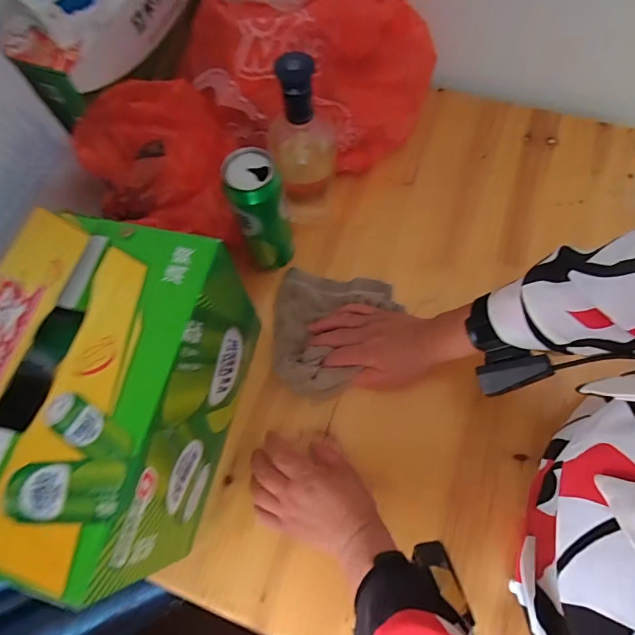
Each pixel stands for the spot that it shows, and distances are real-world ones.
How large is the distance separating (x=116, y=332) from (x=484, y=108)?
623mm

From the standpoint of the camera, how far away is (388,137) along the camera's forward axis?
60.3 centimetres

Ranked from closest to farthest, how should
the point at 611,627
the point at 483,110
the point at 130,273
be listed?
the point at 611,627
the point at 130,273
the point at 483,110

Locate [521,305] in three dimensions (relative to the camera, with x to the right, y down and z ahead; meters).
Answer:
(0.192, -0.011, 0.393)

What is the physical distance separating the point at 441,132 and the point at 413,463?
0.47m

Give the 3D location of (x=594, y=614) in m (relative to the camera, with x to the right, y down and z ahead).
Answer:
(0.134, 0.144, 0.202)

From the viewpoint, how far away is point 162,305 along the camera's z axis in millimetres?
330

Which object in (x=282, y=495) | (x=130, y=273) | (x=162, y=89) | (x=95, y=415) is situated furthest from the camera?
(x=162, y=89)

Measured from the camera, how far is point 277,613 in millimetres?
427

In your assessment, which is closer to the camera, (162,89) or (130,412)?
(130,412)

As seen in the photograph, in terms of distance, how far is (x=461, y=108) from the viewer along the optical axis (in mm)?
630

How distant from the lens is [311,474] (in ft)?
1.33

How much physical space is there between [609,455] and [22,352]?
39.7 centimetres

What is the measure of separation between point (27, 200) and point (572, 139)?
0.73 m

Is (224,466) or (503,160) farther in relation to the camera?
(503,160)

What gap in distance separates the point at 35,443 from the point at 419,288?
0.45 meters

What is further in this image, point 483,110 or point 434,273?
point 483,110

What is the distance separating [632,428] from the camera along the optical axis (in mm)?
233

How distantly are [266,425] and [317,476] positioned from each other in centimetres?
11.4

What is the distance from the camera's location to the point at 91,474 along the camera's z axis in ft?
0.94

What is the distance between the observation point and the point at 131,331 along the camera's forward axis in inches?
12.68

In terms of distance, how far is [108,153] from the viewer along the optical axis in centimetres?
49.1

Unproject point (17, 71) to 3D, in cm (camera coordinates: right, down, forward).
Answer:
(-30.1, -24.6, 41.7)
